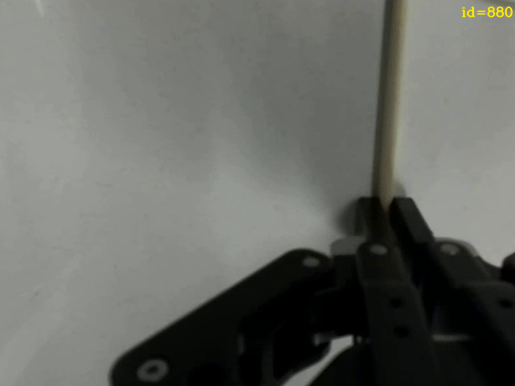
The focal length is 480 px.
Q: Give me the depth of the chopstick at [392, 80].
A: 6.0 inches
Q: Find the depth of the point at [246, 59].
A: 6.0 inches
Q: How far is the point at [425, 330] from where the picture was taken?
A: 3.5 inches
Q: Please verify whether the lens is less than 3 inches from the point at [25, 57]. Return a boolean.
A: False
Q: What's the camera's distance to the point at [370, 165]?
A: 6.3 inches
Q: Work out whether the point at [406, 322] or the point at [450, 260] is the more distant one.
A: The point at [450, 260]
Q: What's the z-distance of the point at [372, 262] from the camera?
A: 4.7 inches
